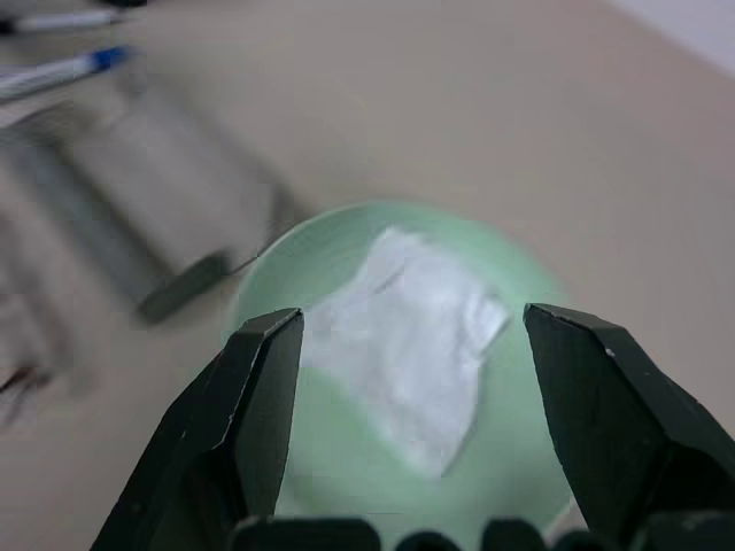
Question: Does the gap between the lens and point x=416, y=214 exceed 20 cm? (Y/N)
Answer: Y.

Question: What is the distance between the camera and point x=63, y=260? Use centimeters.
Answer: 25.4 cm.

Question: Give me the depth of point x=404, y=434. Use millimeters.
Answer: 232 mm.

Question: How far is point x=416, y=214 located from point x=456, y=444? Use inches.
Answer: 5.6 in.

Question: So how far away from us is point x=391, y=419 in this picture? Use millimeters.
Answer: 235 mm.

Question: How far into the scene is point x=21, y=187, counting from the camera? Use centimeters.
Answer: 27.3 cm.

